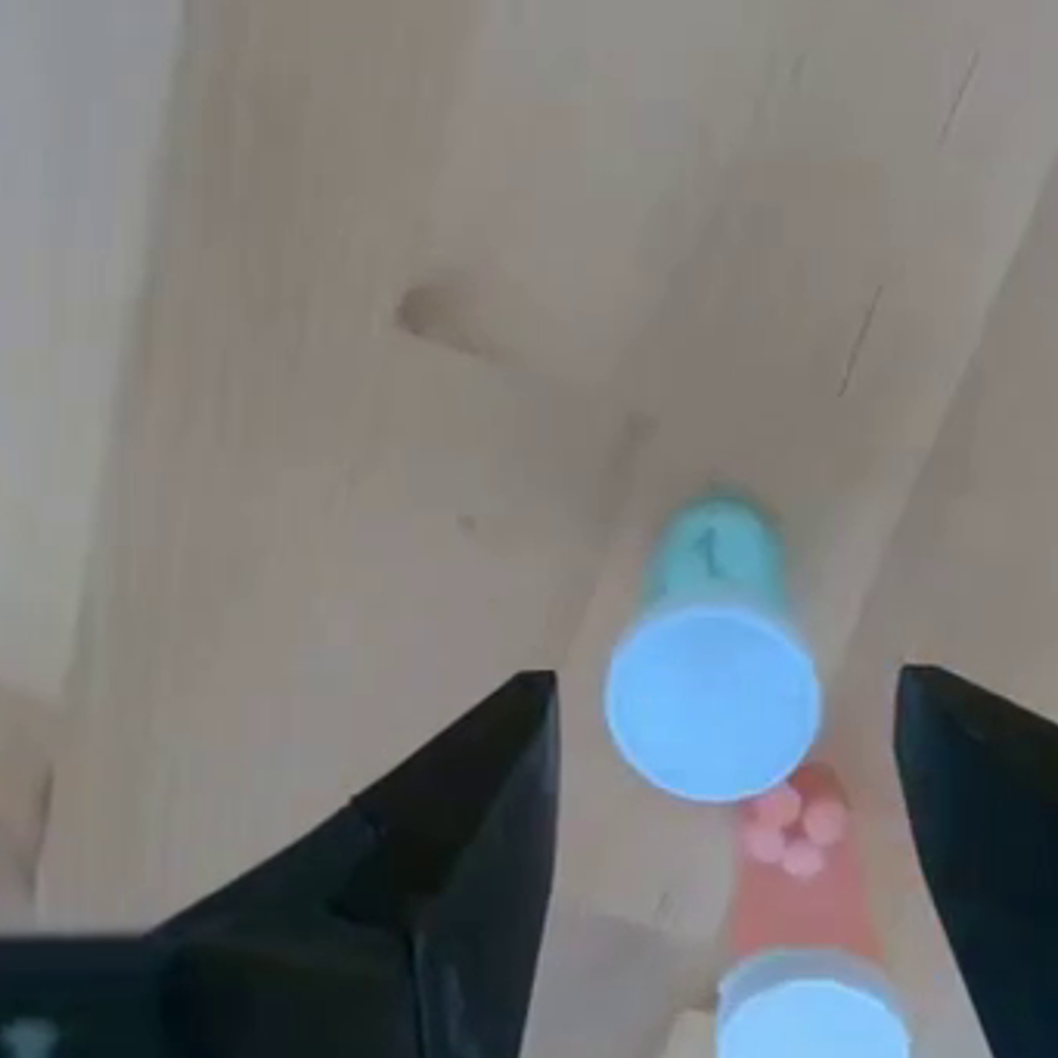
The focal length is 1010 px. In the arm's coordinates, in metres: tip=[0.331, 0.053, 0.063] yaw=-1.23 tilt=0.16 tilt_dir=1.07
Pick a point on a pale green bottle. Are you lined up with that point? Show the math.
Pale green bottle: pixel (712, 671)
Where the gripper would land: (735, 678)
Error right in the picture ≈ -0.003 m
Error up in the picture ≈ 0.001 m
Picture right, in the arm's axes = (cos(yaw), sin(yaw)) = (cos(-1.23), sin(-1.23)) = (0.334, -0.942)
Picture up, in the arm's axes = (-sin(yaw), cos(yaw)) = (0.942, 0.334)
Move = error right × picture right + error up × picture up = -0.003 × (0.334, -0.942) + 0.001 × (0.942, 0.334) = (0.000, 0.003) m
New position = tip + move = (0.331, 0.053) + (0.000, 0.003) = (0.331, 0.056) m
Length of the move = √(0.000² + 0.003²) = 0.003 m
Lined up (within 0.02 m)? 0.003 < 0.02, so yes
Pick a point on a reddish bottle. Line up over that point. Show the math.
Reddish bottle: pixel (798, 929)
Where the gripper would land: (735, 678)
Error right in the picture ≈ 0.010 m
Error up in the picture ≈ -0.049 m
Picture right, in the arm's axes = (cos(yaw), sin(yaw)) = (cos(-1.23), sin(-1.23)) = (0.334, -0.942)
Picture up, in the arm's axes = (-sin(yaw), cos(yaw)) = (0.942, 0.334)
Move = error right × picture right + error up × picture up = 0.010 × (0.334, -0.942) + (-0.049) × (0.942, 0.334) = (-0.043, -0.026) m
New position = tip + move = (0.331, 0.053) + (-0.043, -0.026) = (0.288, 0.027) m
Length of the move = √((-0.043)² + (-0.026)²) = 0.050 m
Lined up already (within 0.02 m)? 0.050 ≥ 0.02, so no
